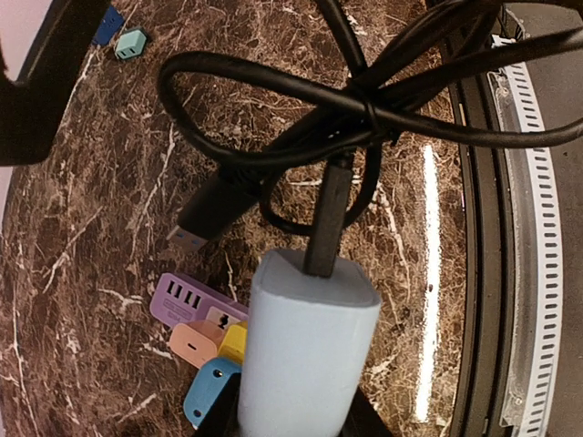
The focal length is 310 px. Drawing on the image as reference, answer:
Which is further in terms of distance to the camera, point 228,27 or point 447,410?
point 228,27

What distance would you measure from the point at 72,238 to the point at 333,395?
1.380 feet

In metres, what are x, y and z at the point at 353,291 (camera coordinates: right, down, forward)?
(0.015, 0.016, 0.067)

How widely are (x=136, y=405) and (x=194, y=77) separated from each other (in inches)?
16.52

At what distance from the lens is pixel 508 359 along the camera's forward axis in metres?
0.238

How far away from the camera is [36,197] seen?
0.391 meters

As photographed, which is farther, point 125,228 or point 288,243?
point 125,228

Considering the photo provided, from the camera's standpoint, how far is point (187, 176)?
0.342 metres

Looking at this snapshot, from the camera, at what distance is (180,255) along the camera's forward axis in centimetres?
32.4

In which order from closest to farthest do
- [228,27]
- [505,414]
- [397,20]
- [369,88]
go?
1. [369,88]
2. [505,414]
3. [397,20]
4. [228,27]

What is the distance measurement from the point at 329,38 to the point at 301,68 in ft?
0.200

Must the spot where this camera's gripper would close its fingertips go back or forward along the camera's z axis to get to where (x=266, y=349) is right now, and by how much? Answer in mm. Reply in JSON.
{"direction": "back", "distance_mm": 28}

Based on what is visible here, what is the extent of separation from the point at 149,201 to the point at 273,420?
0.328 metres

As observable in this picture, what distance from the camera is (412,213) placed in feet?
0.949

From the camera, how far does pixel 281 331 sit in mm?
63

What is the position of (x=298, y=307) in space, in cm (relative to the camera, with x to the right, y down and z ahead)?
(0.3, 1.8, 6.2)

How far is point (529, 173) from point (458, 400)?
0.252 m

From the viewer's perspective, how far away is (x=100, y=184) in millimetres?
366

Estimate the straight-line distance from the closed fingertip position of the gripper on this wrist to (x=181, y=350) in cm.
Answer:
16.9

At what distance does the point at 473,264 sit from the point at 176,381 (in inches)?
13.12

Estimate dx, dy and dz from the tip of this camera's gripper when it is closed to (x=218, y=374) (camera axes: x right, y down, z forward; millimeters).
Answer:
(-47, 50, 97)

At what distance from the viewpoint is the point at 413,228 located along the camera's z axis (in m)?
0.286

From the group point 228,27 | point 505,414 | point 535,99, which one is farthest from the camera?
point 228,27

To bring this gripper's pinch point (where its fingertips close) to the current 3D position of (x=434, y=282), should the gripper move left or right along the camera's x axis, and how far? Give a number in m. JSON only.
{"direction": "right", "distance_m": 0.142}

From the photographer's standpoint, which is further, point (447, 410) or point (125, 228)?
point (125, 228)

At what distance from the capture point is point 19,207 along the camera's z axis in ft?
1.303

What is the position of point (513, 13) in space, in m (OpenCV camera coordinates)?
(0.345, -0.311, 0.308)
